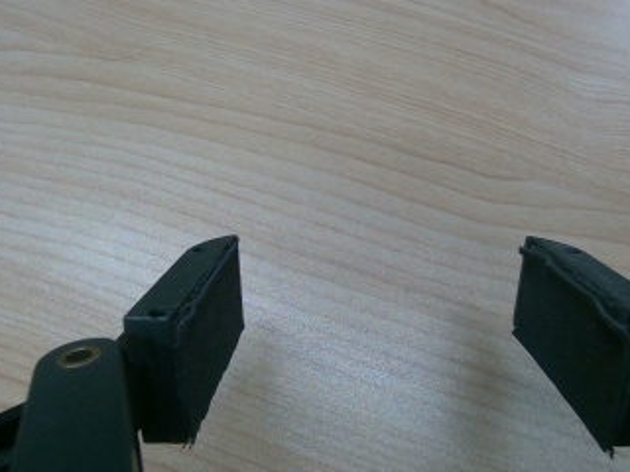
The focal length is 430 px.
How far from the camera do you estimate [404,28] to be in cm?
17.9

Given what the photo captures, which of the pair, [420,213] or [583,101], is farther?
[583,101]

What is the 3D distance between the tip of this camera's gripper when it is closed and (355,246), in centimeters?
2.0

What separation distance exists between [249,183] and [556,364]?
0.103 meters

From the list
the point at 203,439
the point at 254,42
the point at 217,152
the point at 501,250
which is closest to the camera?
the point at 203,439

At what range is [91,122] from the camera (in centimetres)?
15.9

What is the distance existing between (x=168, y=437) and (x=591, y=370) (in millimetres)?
72

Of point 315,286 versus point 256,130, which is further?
point 256,130

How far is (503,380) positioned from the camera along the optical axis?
10.9 centimetres

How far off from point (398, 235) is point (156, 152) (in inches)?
3.47

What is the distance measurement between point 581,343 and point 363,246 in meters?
0.069

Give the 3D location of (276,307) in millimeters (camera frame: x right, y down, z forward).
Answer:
(-11, 20, 122)

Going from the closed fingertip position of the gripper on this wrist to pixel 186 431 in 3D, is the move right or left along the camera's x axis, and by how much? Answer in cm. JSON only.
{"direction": "left", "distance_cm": 3.7}

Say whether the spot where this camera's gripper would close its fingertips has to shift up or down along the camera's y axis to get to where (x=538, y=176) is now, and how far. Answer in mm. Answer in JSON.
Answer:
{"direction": "up", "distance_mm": 29}

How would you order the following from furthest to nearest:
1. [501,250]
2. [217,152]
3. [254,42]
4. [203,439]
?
1. [254,42]
2. [217,152]
3. [501,250]
4. [203,439]

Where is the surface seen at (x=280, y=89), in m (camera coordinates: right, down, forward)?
(-0.013, -0.056, 0.164)

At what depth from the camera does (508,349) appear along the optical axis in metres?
0.113

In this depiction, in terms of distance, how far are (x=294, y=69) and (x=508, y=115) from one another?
0.084m

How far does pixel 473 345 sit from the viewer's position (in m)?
0.114

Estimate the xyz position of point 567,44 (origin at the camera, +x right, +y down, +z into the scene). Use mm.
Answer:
(106, -80, 171)

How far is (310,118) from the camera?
15.6 centimetres

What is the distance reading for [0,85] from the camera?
0.560ft

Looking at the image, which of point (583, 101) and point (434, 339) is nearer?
point (434, 339)

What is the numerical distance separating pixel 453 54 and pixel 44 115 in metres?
0.159

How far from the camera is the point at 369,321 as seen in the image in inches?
4.68

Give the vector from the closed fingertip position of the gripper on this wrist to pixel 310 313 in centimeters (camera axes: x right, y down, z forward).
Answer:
(-1.7, 1.3, 1.0)

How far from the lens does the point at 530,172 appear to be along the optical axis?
0.141 m
